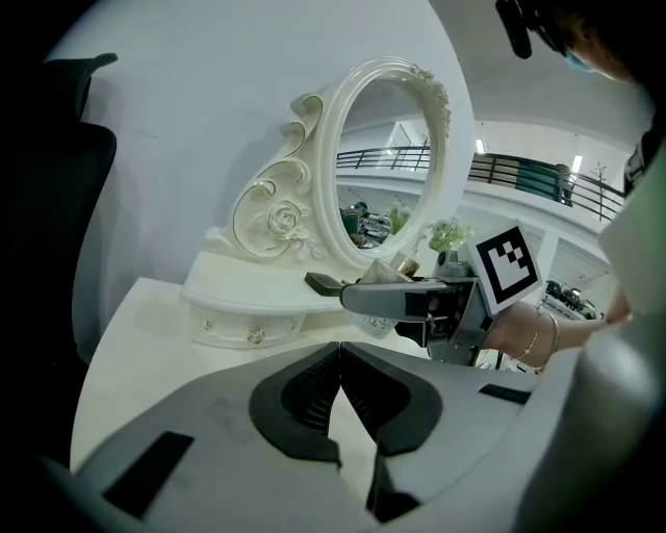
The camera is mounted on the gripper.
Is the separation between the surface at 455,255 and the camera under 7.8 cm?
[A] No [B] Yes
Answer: [A] No
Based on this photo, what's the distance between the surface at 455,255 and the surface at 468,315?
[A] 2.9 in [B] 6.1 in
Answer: [A] 2.9 in
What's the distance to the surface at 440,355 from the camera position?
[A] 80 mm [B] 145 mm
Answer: [B] 145 mm
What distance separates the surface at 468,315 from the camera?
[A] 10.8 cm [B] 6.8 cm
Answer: [A] 10.8 cm
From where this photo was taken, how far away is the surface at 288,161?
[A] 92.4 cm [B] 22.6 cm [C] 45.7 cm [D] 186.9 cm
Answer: [B] 22.6 cm
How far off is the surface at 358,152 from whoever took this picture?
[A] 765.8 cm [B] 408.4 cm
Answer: [B] 408.4 cm
